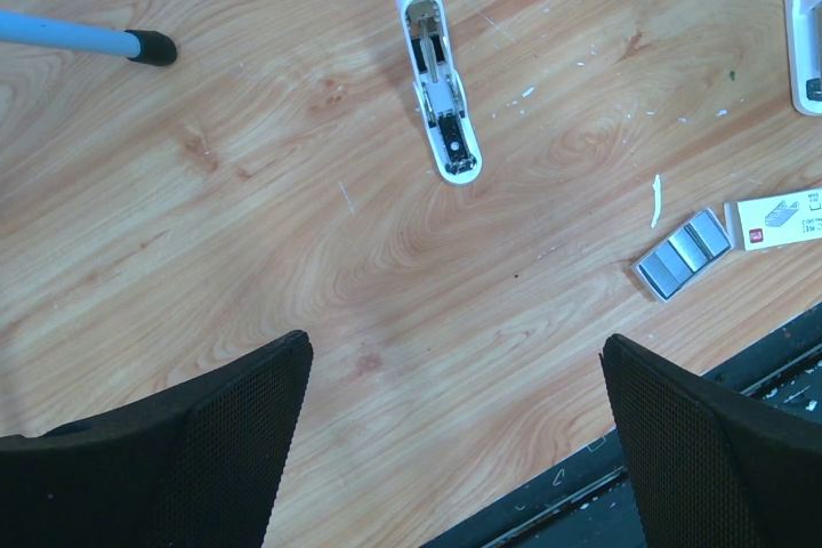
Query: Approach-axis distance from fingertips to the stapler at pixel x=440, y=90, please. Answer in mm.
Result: Around 186 mm forward.
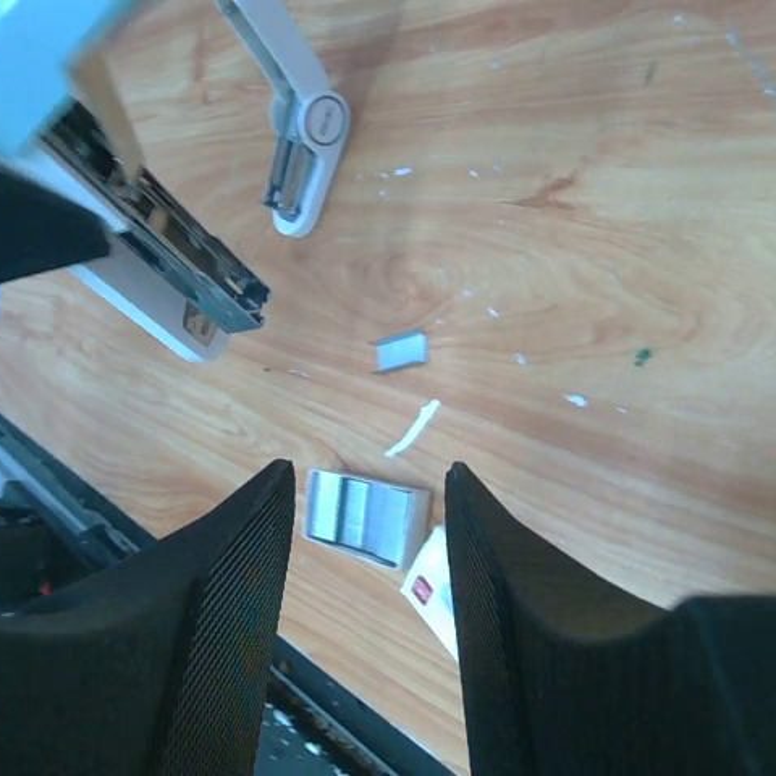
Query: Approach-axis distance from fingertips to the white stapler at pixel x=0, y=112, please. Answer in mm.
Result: Around 48 mm forward.
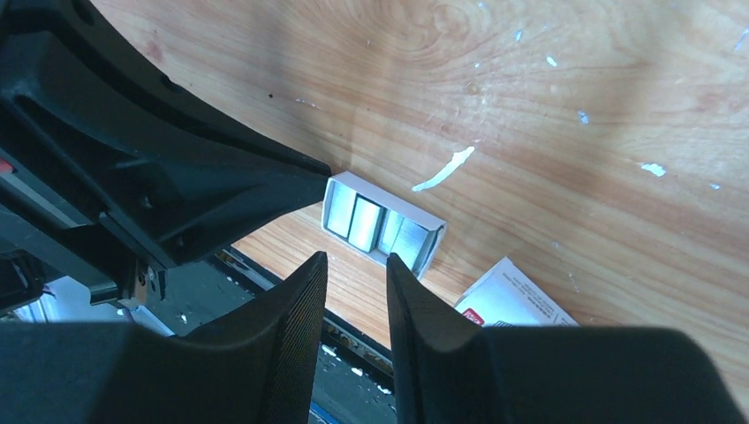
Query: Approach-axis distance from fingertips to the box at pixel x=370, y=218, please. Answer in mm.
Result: Around 27 mm forward.
